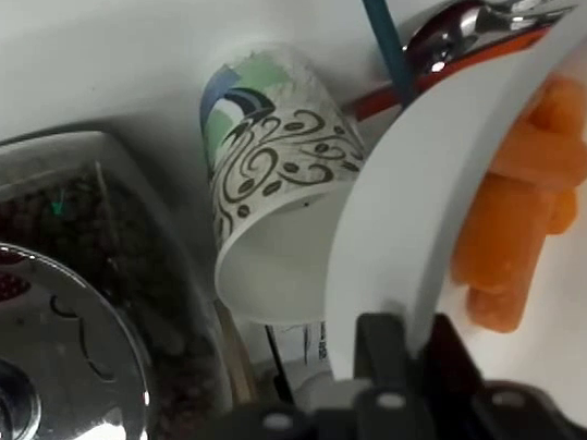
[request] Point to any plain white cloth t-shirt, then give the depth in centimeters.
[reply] No plain white cloth t-shirt in view
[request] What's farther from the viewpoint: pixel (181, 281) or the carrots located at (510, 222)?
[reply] Pixel (181, 281)
